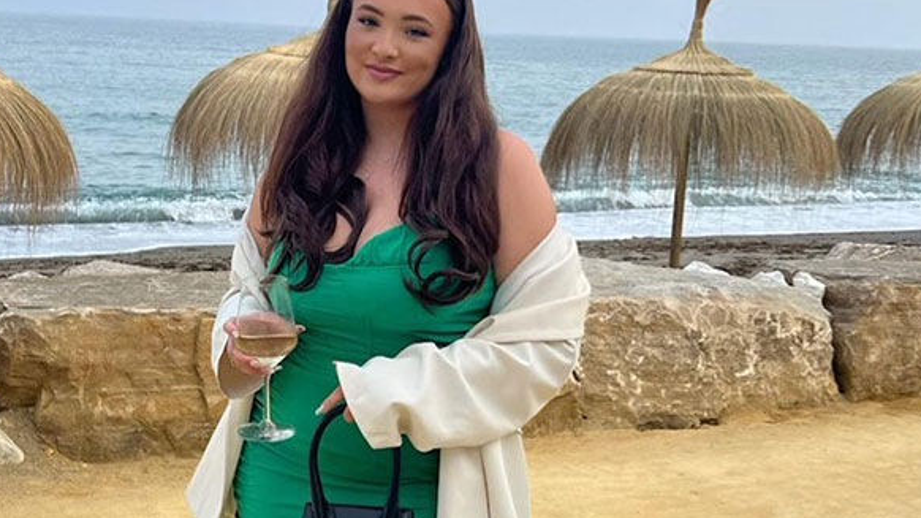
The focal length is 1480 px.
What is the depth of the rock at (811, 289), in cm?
666.0
